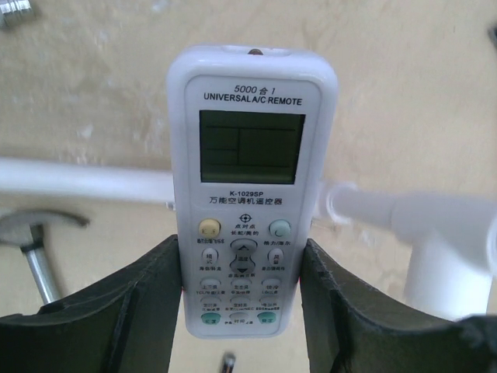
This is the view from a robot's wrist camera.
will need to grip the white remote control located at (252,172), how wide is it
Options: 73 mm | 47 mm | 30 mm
47 mm

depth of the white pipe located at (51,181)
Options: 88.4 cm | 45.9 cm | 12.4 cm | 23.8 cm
23.8 cm

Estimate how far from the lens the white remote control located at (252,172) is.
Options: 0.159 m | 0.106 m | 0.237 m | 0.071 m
0.106 m

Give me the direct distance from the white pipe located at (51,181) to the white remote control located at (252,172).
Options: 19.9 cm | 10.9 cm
19.9 cm

